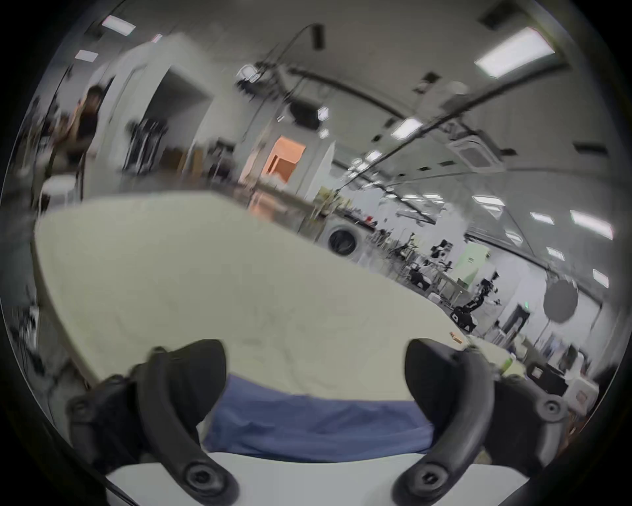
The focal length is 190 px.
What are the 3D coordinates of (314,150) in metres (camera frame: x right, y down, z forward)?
(-0.078, -3.938, 6.423)

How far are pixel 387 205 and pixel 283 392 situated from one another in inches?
363.58

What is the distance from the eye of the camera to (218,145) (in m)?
4.633

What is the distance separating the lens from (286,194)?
210.8 centimetres

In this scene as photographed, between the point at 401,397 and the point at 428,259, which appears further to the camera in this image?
the point at 428,259

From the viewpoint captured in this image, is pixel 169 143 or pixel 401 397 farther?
pixel 169 143

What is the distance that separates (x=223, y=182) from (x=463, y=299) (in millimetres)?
8136

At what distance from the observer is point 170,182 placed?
9.042 ft

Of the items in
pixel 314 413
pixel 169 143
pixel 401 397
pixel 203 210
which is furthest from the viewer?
pixel 169 143

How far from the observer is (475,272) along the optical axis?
13.393 feet

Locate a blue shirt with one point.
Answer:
[319,429]

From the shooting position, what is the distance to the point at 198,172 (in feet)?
14.921

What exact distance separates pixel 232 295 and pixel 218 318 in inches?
3.52

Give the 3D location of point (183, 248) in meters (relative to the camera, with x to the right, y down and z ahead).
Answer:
(-0.387, -0.015, 0.456)

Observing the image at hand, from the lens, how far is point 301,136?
6.272 metres

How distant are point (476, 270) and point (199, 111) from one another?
9.087m

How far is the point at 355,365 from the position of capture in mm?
384

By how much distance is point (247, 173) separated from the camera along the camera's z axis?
6.403 metres
